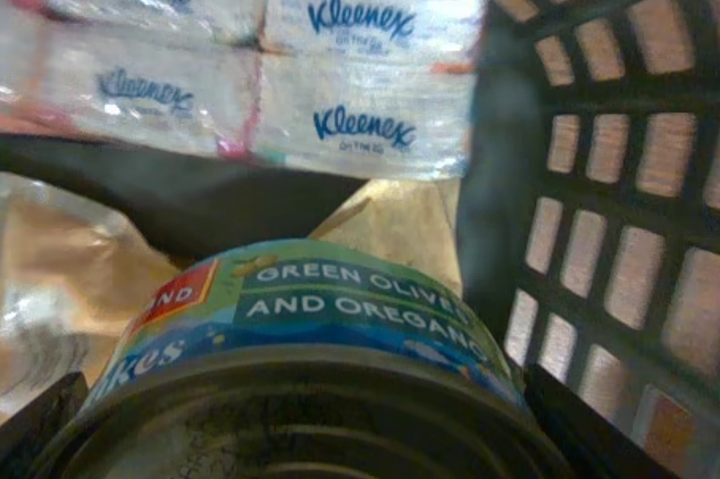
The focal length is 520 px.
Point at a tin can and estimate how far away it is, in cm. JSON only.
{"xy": [306, 376], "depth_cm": 5.9}
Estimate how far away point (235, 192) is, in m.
0.207
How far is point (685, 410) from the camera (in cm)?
11.5
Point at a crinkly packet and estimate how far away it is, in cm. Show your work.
Location: (363, 119)
Edge pixels: (259, 109), (470, 128)
Size in pixels = √((470 - 259)² + (128 - 109)²) = 212 px
Actual size ≈ 5.5 cm
Depth = focal length · actual size / size in pixels = 520 · 5.5 / 212 = 13.5 cm
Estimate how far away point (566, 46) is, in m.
0.162
